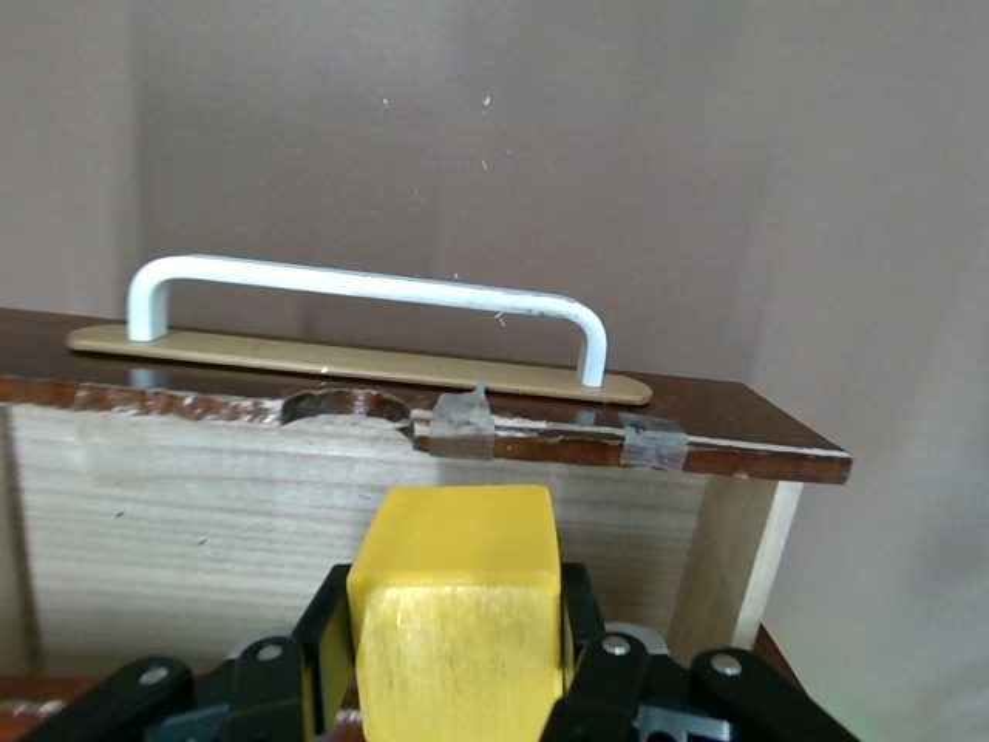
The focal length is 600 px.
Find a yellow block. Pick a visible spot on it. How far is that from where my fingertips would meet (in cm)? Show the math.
Where the fingertips would meet: pixel (458, 591), depth ≈ 16.4 cm
Yellow block: pixel (452, 611), depth ≈ 12.8 cm
Ahead = object depth - fingertip depth = 12.8 - 16.4 = -3.6 cm
Right of the fingertips ≈ 0.1 cm
Down from the fingertips ≈ -0.8 cm
Distance = √(ahead² + right² + down²) = √((-3.6)² + 0.1² + (-0.8)²) = 3.7 cm
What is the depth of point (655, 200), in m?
0.343
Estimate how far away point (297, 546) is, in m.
0.265
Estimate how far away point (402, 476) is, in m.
0.257
